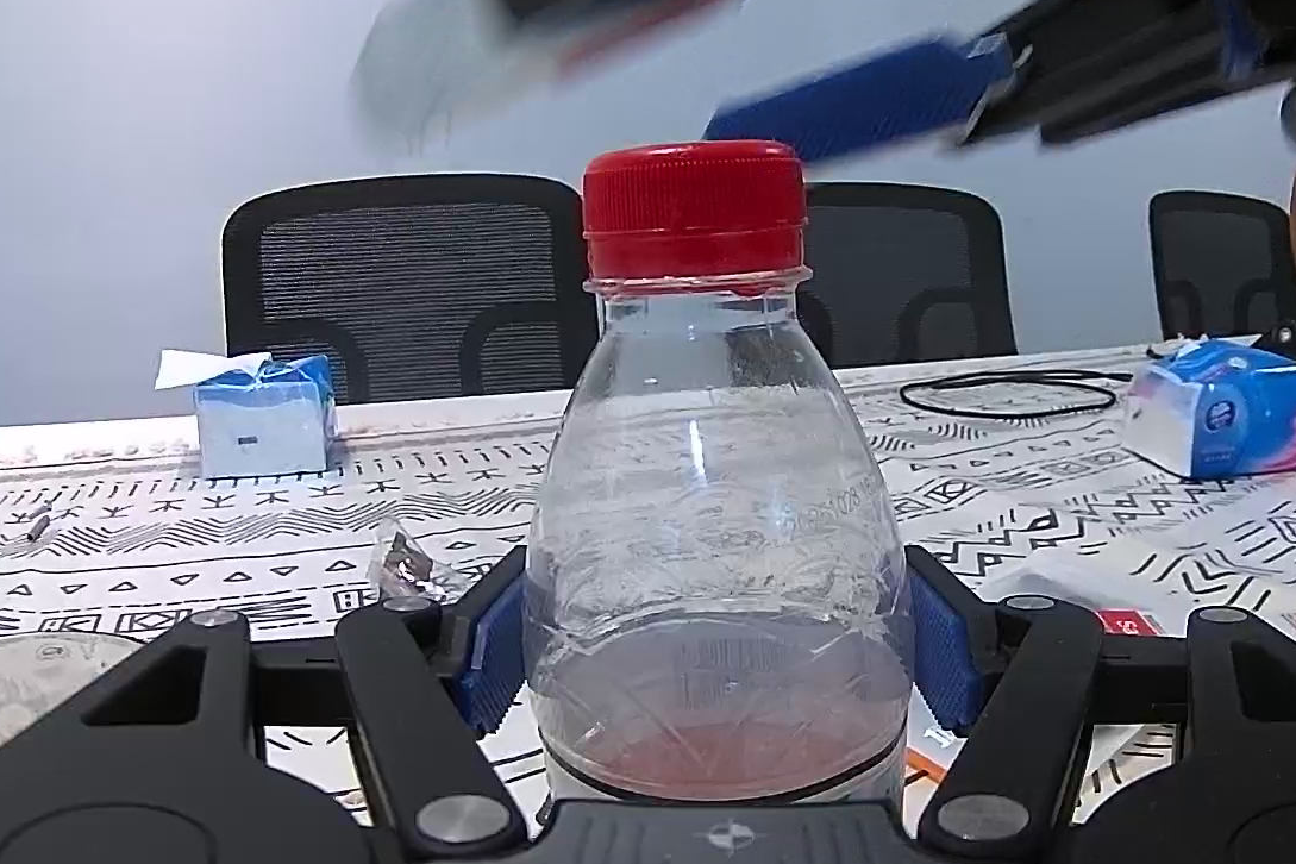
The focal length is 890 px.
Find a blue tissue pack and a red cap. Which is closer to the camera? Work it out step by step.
Blue tissue pack: at (265, 421), depth ≈ 60.1 cm
Red cap: at (715, 206), depth ≈ 11.2 cm
Comparison: 11.2 < 60.1
Closer: red cap
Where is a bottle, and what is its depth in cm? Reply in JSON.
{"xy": [715, 556], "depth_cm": 10.7}
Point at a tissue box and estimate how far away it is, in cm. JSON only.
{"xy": [1218, 411], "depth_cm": 53.4}
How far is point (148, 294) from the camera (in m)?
1.429
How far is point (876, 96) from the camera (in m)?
0.153
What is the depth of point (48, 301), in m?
1.344
